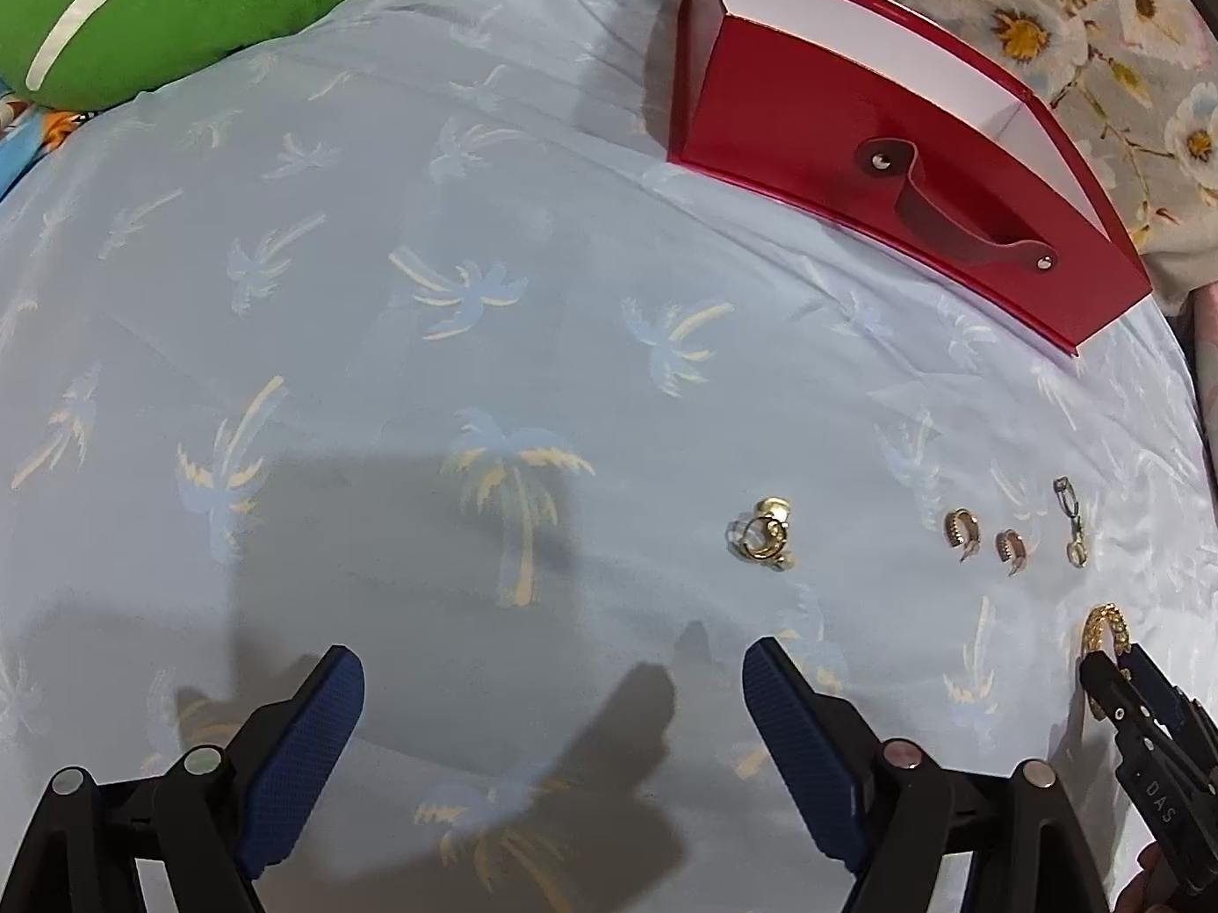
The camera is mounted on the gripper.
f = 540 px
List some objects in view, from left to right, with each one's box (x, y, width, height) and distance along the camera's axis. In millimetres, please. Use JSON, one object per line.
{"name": "gold ring", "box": [738, 514, 51, 49], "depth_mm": 153}
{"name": "gold ring", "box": [944, 507, 37, 56], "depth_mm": 167}

